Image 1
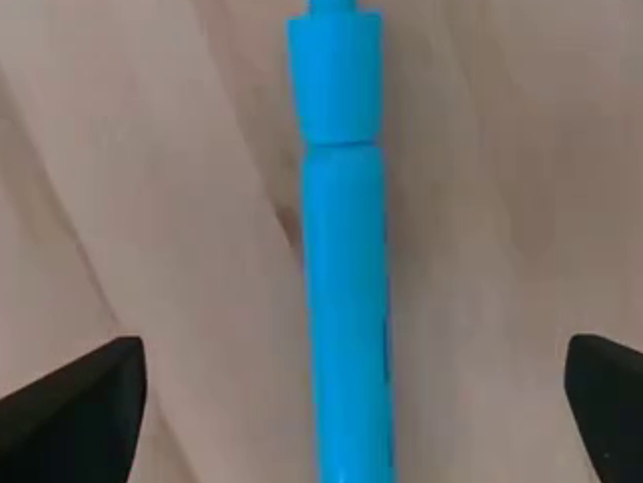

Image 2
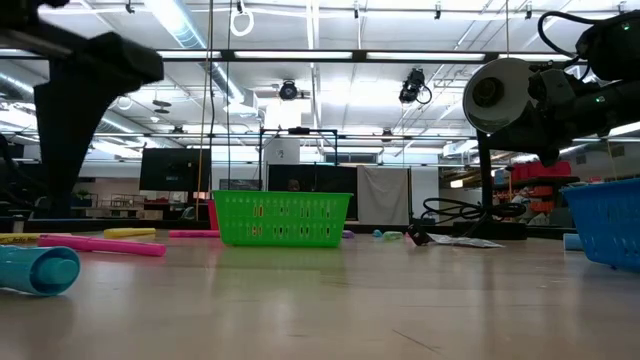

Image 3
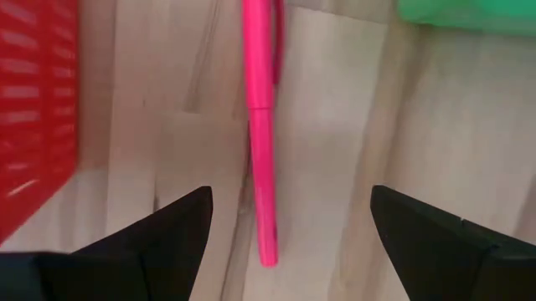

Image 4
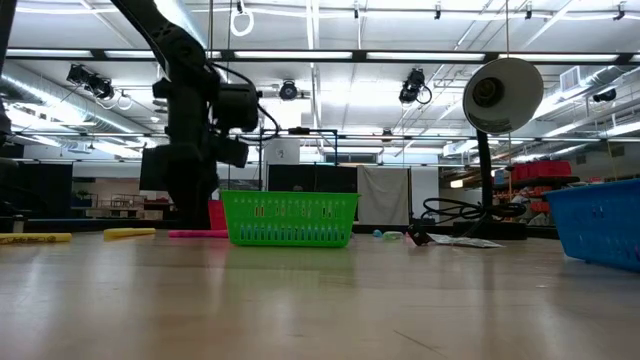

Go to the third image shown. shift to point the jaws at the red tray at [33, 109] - 3 inches left and 2 inches up
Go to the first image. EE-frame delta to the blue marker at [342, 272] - 0 inches left, 0 inches up and 1 inch forward
